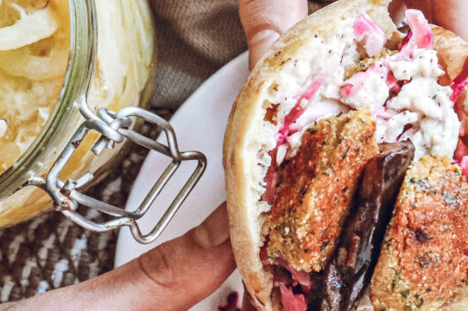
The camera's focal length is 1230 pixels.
> Is the distance from the camera to the metal clasp at column 110, row 139 smaller than the distance from the camera to the spot at pixel column 167, row 31?
Yes.
> How far are the metal clasp at column 110, row 139 and the falafel patty at column 423, row 244 from each other?
107 mm.
> Which is farther away in this picture, the falafel patty at column 423, row 244 or the spot at pixel column 192, row 137?
The spot at pixel column 192, row 137.
> Give me the depth of the spot at pixel column 423, row 100.
413 mm.
> how far apart the spot at pixel column 192, row 137 and the spot at pixel column 167, row 31
55 mm.
> How far into the scene is the spot at pixel column 264, row 173, counting from the camera?
412 mm.
